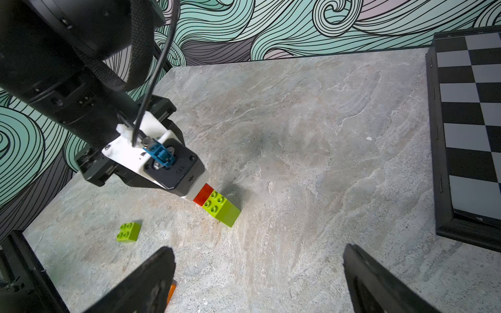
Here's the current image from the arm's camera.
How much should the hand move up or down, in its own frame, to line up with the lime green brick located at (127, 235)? The up/down offset of the lime green brick located at (127, 235) from the tool axis, in the gripper frame, is 20.0 centimeters down.
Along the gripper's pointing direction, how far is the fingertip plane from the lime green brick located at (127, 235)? The axial distance from the jaws to the lime green brick located at (127, 235) is 18.0 centimeters.
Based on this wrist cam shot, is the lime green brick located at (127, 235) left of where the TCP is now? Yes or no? yes
